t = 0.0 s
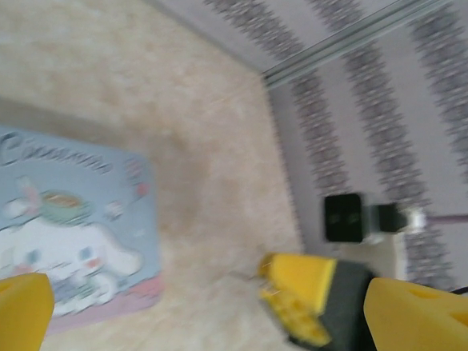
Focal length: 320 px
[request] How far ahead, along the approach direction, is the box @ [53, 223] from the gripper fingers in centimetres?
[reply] 10.0 centimeters.
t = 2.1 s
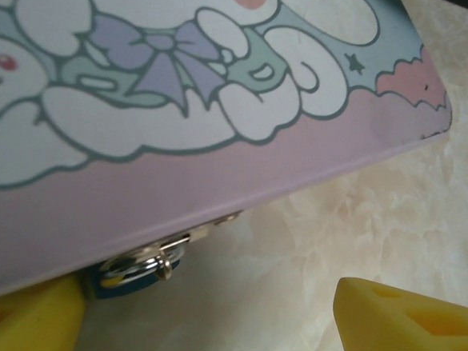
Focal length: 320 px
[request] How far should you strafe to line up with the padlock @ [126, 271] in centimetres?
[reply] 2.2 centimeters left.
